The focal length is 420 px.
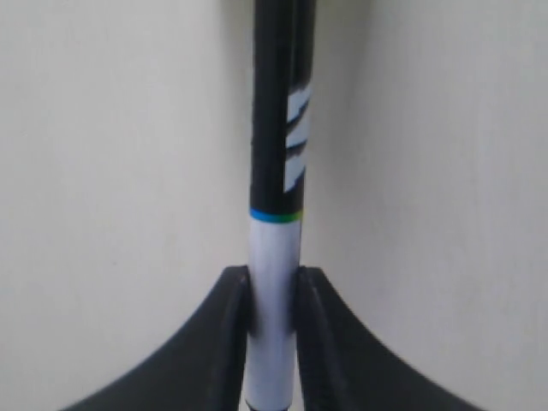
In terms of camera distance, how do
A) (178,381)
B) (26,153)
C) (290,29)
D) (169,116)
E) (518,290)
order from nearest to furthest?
(178,381), (290,29), (518,290), (169,116), (26,153)

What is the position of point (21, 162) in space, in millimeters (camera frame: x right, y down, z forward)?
(-126, -12, 214)

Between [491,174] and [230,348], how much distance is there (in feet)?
0.331

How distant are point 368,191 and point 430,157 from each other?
0.023 m

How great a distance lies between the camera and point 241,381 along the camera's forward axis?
0.328 feet

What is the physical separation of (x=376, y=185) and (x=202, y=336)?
89mm

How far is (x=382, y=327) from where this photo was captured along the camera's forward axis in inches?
6.21

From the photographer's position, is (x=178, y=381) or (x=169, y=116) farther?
(x=169, y=116)

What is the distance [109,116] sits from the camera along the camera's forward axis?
0.187 meters

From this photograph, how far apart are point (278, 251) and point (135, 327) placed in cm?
13.1

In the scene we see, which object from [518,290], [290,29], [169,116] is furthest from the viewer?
[169,116]

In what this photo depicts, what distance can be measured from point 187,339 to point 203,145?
104 mm

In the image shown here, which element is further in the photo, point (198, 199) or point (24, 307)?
point (24, 307)

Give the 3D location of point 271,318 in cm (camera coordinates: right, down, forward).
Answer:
(0.0, 3.5, 11.2)

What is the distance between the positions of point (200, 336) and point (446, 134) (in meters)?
0.101

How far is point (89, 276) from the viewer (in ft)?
0.695

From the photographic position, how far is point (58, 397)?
240mm

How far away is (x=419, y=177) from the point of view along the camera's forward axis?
14.2cm

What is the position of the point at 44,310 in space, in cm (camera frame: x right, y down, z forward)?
(-12.3, 6.7, 23.0)

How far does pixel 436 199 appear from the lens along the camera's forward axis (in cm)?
14.2

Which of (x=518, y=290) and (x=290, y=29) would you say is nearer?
(x=290, y=29)

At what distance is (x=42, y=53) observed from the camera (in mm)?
195

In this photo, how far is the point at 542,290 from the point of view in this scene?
135 mm
